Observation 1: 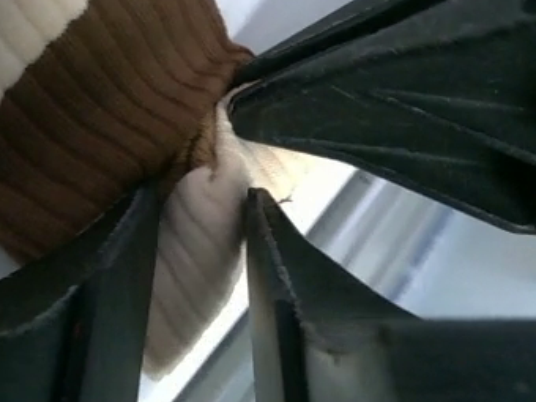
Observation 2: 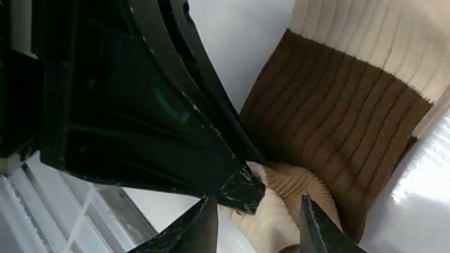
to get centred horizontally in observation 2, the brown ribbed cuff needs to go left.
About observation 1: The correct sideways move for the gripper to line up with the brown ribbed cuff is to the left.
